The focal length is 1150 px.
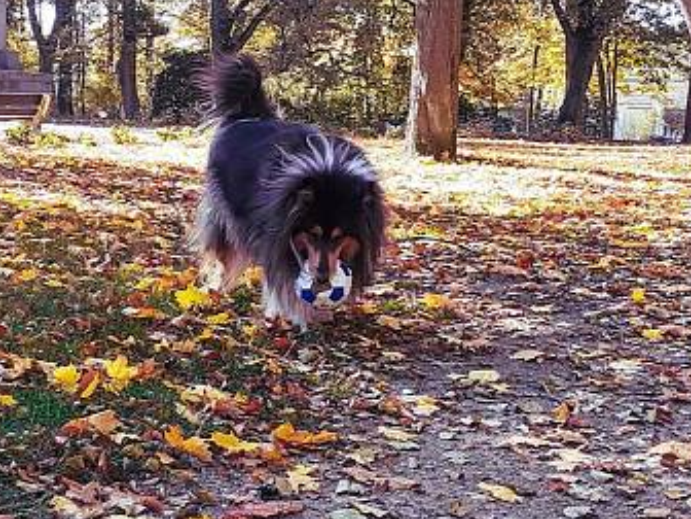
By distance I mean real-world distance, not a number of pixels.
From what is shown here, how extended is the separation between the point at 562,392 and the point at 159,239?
3.82 meters

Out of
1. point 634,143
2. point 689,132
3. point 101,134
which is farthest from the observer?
point 689,132

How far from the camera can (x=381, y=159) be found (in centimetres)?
1550

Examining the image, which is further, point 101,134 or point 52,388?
point 101,134

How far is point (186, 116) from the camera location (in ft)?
98.9

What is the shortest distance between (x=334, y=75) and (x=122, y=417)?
1038 inches

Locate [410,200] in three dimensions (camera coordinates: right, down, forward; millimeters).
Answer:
(606, -564, 11415)

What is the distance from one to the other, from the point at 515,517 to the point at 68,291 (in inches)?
126

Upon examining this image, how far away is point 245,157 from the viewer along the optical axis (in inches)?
251

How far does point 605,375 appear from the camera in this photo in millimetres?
5808

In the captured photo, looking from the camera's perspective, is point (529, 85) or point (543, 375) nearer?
point (543, 375)

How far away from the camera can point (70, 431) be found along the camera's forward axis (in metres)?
4.28

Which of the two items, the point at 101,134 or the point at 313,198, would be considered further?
the point at 101,134

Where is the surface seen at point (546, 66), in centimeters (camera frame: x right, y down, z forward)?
(680, -662, 4150)

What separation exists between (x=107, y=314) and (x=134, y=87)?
29326mm

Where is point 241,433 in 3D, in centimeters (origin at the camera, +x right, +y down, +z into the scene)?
(-42, 70, 462)

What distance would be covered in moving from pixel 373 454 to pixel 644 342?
250 centimetres

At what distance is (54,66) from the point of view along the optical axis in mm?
36074

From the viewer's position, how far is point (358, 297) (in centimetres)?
637

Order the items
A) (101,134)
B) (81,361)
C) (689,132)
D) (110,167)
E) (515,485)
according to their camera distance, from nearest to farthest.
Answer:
(515,485)
(81,361)
(110,167)
(101,134)
(689,132)

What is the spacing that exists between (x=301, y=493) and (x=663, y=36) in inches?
1216

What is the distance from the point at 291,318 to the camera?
6.02 metres

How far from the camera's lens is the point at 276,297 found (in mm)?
5966
